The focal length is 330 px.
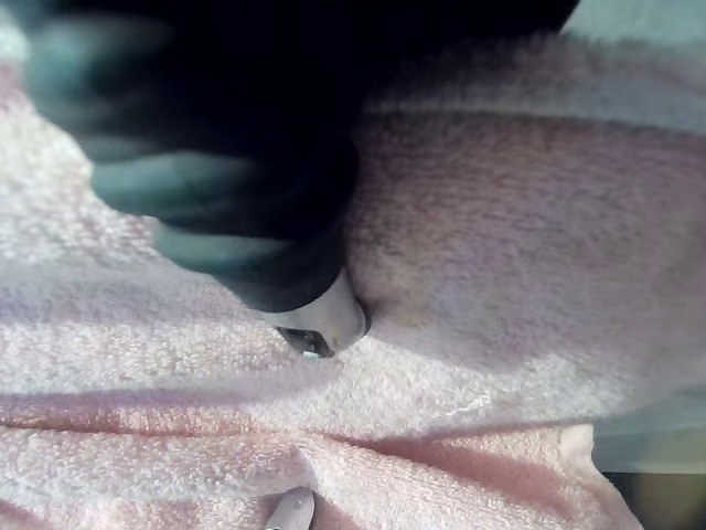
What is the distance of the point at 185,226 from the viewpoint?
0.063 meters

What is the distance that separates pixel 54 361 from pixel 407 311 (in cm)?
10.7

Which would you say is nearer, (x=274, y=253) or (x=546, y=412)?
(x=274, y=253)

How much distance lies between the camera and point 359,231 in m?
0.076

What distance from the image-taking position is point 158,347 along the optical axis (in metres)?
0.098

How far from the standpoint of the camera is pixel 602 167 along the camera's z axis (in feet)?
0.267

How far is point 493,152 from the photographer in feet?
0.259

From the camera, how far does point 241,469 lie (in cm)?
13.2

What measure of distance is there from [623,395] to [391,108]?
13.3 cm

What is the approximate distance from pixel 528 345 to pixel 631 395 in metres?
0.060

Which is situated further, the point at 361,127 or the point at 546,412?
the point at 546,412

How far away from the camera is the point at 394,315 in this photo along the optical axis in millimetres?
94

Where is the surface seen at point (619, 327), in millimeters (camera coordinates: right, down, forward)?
(86, 16, 103)

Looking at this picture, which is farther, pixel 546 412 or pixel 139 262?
pixel 546 412

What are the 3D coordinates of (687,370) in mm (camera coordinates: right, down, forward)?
(121, 33, 115)

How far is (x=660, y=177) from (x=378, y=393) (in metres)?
0.102

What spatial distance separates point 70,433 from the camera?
0.409ft
